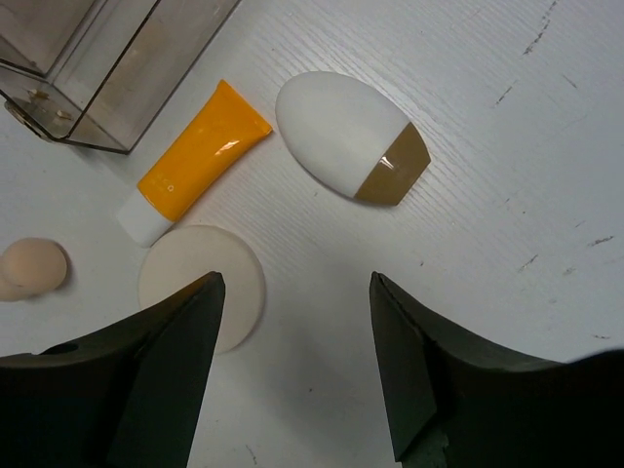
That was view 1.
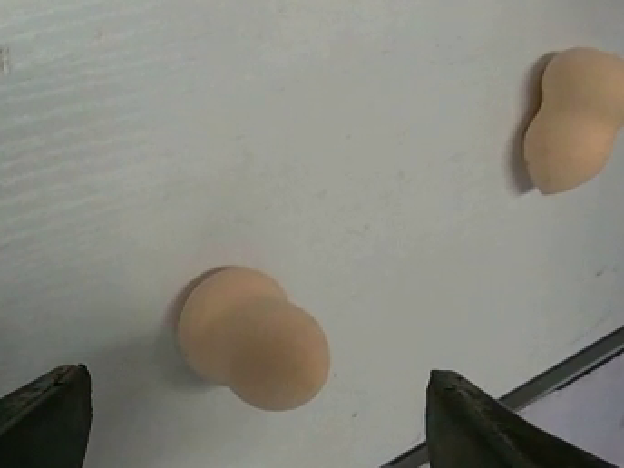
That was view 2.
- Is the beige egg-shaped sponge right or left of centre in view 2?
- Right
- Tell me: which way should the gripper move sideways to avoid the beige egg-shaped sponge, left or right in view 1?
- Right
